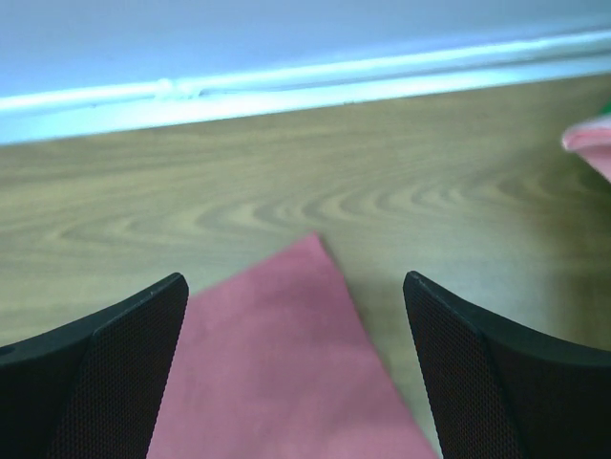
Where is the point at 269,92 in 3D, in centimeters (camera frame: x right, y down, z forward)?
(-2.4, -8.7, 23.4)

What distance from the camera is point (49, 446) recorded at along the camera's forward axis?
0.072 m

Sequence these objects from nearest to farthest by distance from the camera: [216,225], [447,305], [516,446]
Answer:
[516,446], [447,305], [216,225]

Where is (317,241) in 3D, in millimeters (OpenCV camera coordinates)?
(5, 6, 214)

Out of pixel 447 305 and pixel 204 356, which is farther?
pixel 204 356

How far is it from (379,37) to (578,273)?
0.169m

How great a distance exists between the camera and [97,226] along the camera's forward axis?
23.3cm

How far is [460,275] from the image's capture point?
0.660ft

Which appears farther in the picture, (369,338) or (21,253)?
(21,253)

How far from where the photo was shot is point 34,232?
23.8 cm

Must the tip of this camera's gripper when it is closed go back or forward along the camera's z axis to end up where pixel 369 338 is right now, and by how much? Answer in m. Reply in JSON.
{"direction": "forward", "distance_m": 0.053}

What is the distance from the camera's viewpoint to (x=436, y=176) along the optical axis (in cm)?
21.1

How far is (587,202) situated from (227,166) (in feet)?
0.663

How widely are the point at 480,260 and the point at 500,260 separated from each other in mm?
10

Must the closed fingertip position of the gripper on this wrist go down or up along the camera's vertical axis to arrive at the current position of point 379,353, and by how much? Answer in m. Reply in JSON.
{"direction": "down", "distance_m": 0.046}

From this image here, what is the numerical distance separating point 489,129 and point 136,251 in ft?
0.717

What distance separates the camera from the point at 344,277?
0.209 meters

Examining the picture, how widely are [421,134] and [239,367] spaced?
168 millimetres

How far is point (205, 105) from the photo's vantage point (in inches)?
9.41

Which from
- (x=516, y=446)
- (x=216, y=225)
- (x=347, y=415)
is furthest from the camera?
(x=216, y=225)

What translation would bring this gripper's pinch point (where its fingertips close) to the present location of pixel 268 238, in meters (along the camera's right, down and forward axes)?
(-0.017, -0.016, 0.069)

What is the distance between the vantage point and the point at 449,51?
220 millimetres

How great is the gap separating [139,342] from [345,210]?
0.443ft

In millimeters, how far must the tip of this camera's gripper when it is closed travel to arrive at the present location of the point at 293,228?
71

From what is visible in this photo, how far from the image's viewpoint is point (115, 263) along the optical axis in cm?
22.7

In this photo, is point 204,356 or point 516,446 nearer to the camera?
point 516,446

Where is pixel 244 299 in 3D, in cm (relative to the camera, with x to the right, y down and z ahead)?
(-3.6, 3.9, 21.4)
